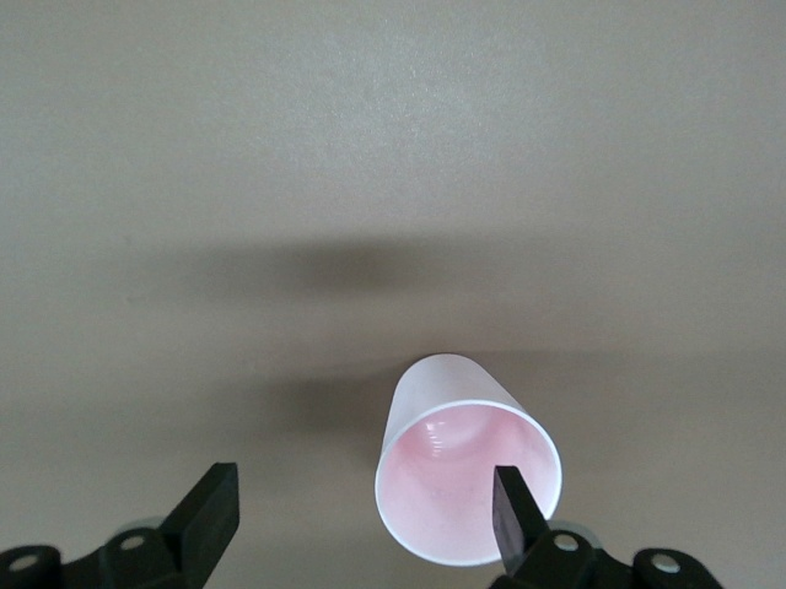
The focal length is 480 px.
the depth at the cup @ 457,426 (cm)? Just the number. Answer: 26.3
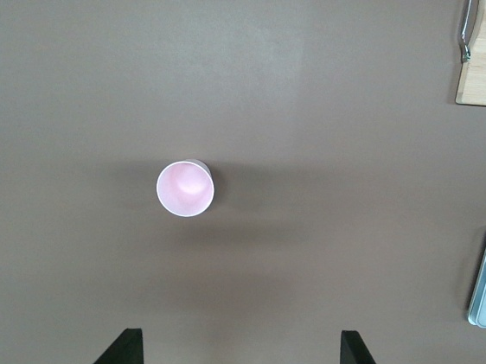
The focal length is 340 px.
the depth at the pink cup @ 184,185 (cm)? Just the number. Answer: 52.2
